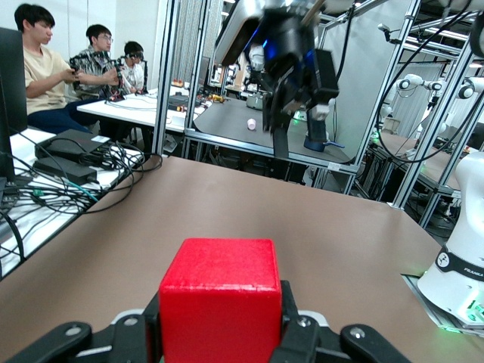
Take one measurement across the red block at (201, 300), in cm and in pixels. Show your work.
True size ≈ 5.7 cm
Opposite edges: (159, 300), (280, 300)
Apparent size = 280 − 159 = 121 px
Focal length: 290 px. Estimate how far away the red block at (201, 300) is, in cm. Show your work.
Depth = focal length × true size / apparent size = 290 × 5.7 / 121 = 13.7 cm
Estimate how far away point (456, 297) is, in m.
0.767
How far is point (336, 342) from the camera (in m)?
0.111
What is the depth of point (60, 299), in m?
0.543
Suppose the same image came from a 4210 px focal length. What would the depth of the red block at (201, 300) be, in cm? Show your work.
Depth = focal length × true size / apparent size = 4210 × 5.7 / 121 = 198.3 cm
